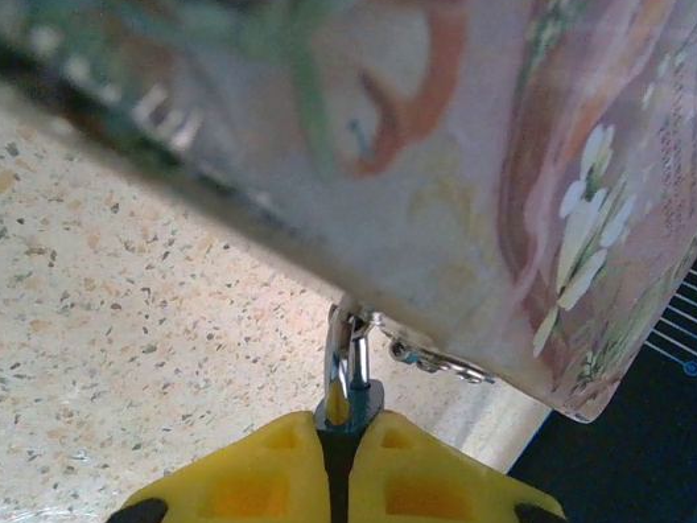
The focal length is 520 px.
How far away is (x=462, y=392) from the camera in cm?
36.7

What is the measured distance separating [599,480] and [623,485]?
0.085 feet

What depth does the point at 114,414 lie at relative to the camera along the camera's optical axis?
15.2cm

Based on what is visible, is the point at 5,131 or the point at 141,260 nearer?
the point at 5,131

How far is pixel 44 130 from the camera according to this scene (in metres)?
0.102

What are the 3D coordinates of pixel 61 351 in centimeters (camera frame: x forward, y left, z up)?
(12.9, 7.4, -2.3)

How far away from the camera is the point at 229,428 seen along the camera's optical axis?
195 mm

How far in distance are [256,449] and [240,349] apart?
0.343 ft

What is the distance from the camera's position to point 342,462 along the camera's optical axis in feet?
0.247

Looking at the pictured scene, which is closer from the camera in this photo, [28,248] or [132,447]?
[28,248]

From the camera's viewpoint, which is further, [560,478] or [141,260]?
[560,478]

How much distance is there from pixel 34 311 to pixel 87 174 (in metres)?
0.036

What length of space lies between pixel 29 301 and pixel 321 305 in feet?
0.339

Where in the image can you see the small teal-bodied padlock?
[347,404]

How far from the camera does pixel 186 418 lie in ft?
0.577

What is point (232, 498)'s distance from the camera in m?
0.069

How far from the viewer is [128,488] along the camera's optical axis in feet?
0.566

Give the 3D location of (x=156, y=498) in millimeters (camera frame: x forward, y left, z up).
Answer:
(63, 24, -29)
